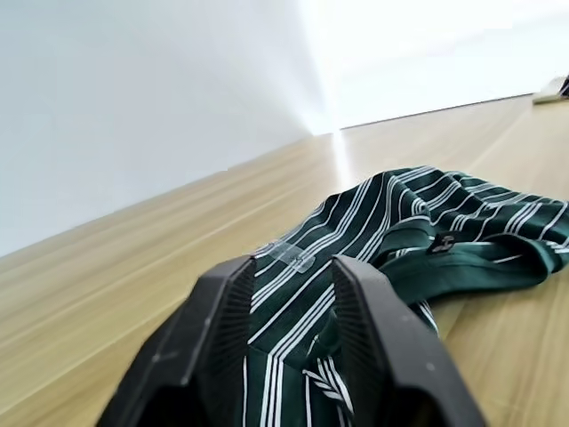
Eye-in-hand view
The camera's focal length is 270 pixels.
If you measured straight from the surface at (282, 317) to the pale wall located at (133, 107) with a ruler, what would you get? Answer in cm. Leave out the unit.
63.4
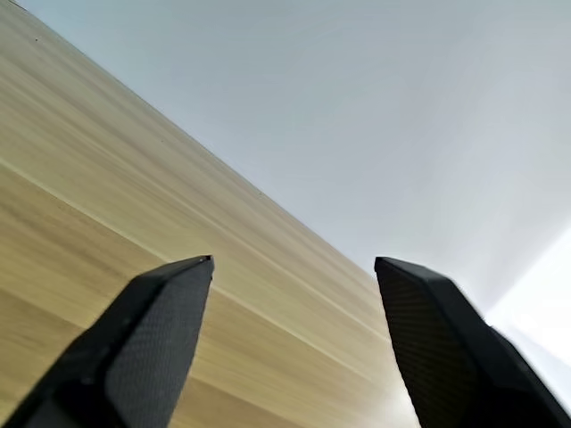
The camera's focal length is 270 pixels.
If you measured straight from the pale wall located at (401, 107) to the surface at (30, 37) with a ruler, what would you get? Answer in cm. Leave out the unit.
66.3
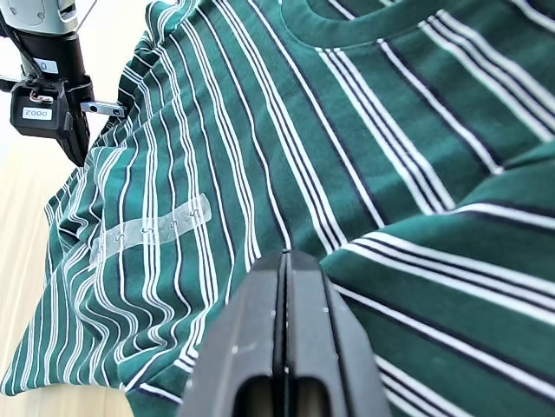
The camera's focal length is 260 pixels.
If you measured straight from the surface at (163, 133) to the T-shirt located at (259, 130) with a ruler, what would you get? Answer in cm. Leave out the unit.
12.2
